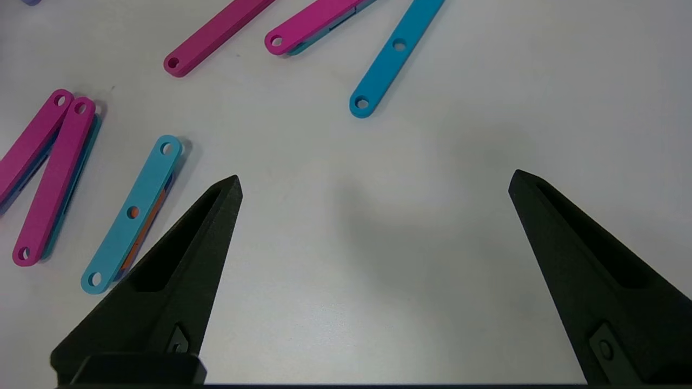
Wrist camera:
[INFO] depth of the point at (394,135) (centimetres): 24
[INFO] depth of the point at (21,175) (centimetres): 26
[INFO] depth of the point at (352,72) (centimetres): 26
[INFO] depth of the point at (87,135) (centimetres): 27
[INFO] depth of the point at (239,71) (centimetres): 27
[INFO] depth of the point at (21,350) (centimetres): 24
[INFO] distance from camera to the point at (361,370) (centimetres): 21
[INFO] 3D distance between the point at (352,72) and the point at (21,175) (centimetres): 26
